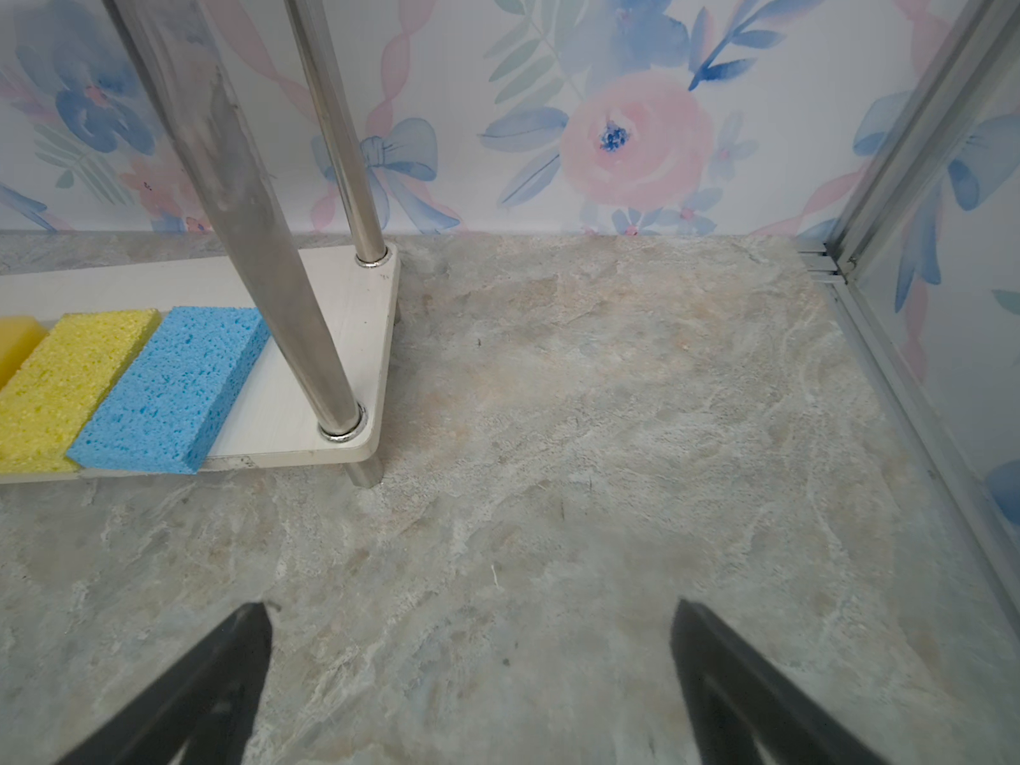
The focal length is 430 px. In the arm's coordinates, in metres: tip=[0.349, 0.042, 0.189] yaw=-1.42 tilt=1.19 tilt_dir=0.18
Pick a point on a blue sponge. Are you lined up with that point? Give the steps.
Blue sponge: pixel (152, 428)
Spot straight below the gripper: (490, 719)
Gap right in the image ≈ -0.195 m
Gap up in the image ≈ 0.128 m
Image right, in the arm's axes = (cos(yaw), sin(yaw)) = (cos(-1.42), sin(-1.42)) = (0.150, -0.989)
Image up, in the arm's axes = (-sin(yaw), cos(yaw)) = (0.989, 0.150)
Move = gap right × image right + gap up × image up = -0.195 × (0.150, -0.989) + 0.128 × (0.989, 0.150) = (0.097, 0.212) m
Target = tip + move = (0.349, 0.042) + (0.097, 0.212) = (0.446, 0.254) m
Length of the move = √(0.097² + 0.212²) = 0.233 m
Lined up (within 0.02 m)? 0.233 ≥ 0.02, so no
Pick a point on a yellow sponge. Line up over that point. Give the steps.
Yellow sponge: pixel (20, 437)
Spot straight below the gripper: (490, 719)
Gap right in the image ≈ -0.281 m
Gap up in the image ≈ 0.128 m
Image right, in the arm's axes = (cos(yaw), sin(yaw)) = (cos(-1.42), sin(-1.42)) = (0.150, -0.989)
Image up, in the arm's axes = (-sin(yaw), cos(yaw)) = (0.989, 0.150)
Move = gap right × image right + gap up × image up = -0.281 × (0.150, -0.989) + 0.128 × (0.989, 0.150) = (0.084, 0.297) m
Target = tip + move = (0.349, 0.042) + (0.084, 0.297) = (0.433, 0.339) m
Length of the move = √(0.084² + 0.297²) = 0.309 m
Lined up before moving (within 0.02 m)? 0.309 ≥ 0.02, so no
